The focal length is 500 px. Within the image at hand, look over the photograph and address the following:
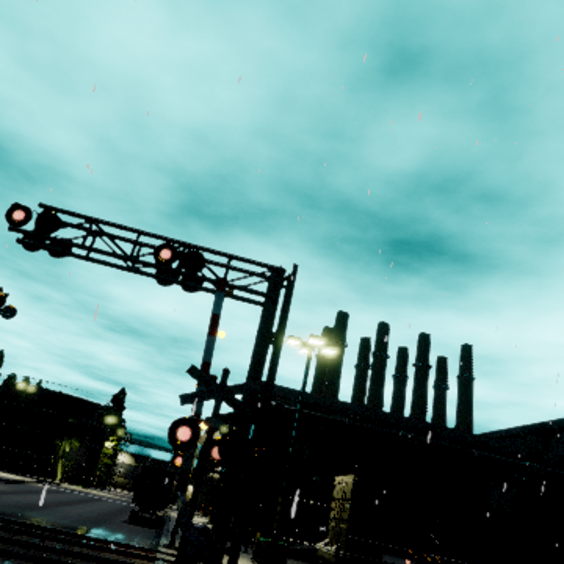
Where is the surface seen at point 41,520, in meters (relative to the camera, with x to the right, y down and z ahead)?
(-11.29, 11.21, 23.51)

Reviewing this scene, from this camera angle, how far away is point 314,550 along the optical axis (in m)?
31.2

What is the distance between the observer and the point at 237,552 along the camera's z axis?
39.5 ft

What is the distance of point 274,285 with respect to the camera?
49.4ft

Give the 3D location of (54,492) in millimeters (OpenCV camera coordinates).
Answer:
(-21980, 20295, 48234)

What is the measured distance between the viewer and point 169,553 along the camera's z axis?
19.0 metres

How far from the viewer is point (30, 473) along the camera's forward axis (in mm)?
71916

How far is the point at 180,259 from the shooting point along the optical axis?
14140mm

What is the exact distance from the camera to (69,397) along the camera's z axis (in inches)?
3038

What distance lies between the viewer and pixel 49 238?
1397cm

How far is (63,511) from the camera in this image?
30837mm

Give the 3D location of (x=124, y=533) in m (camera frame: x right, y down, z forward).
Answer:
(-8.26, 13.15, 26.30)

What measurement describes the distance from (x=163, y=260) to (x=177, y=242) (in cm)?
94
